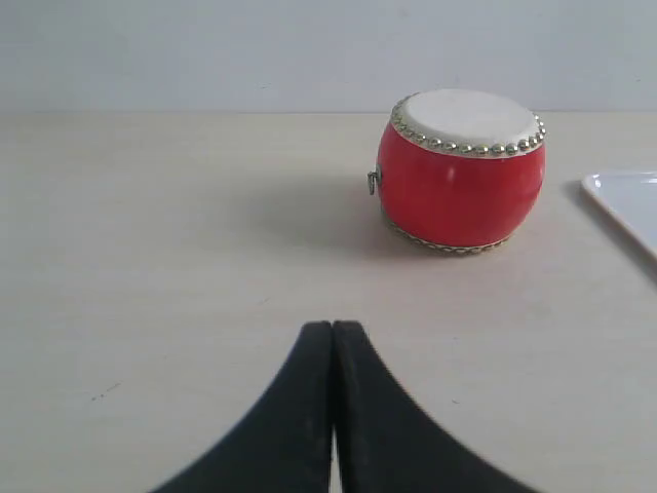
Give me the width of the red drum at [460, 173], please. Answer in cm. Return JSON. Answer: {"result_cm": 13.4}
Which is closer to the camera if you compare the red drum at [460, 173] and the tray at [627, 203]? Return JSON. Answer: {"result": "red drum"}
